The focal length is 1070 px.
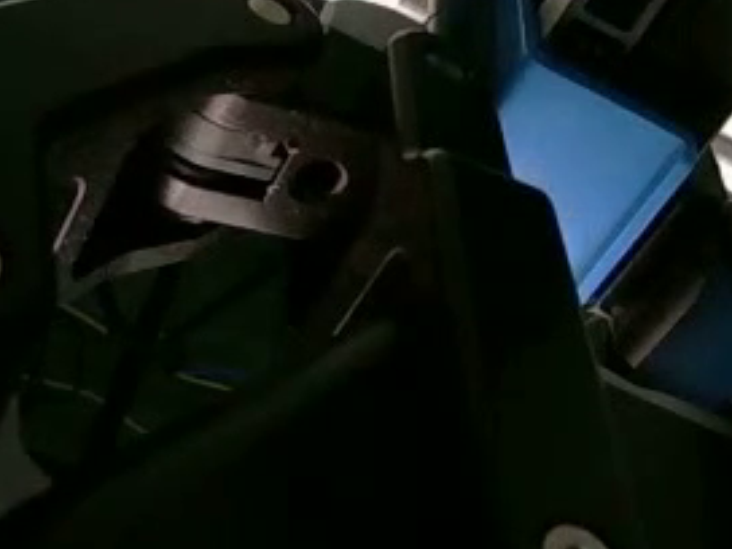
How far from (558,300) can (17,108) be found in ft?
0.150

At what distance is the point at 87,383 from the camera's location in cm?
161.8

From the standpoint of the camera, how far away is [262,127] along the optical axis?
0.106 metres

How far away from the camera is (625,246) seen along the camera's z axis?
0.131 meters

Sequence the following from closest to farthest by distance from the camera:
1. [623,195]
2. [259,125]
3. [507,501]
[507,501] < [259,125] < [623,195]

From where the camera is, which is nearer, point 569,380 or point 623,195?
point 569,380

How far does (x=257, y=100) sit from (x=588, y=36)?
0.042 meters

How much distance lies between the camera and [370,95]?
0.115m

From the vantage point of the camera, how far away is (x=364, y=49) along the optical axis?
11.9cm

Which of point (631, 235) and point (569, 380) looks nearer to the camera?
point (569, 380)

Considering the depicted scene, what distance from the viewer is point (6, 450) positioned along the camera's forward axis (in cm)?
7.5

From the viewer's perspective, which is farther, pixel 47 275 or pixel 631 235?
pixel 631 235

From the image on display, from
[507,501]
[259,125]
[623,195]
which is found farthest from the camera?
[623,195]

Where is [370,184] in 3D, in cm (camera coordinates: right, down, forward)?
(0.1, -1.0, 11.3)

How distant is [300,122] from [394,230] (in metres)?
0.017

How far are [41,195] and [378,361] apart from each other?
0.028 meters

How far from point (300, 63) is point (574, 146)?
3.6 centimetres

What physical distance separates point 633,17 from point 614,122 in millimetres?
12

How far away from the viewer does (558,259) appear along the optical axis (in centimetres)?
9.3

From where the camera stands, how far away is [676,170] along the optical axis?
0.124 metres

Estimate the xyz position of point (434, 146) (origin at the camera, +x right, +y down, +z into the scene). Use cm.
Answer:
(0.7, -1.2, 10.2)

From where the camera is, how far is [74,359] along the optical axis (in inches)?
62.76

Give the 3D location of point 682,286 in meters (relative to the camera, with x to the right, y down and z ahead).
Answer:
(0.037, 0.001, 0.124)
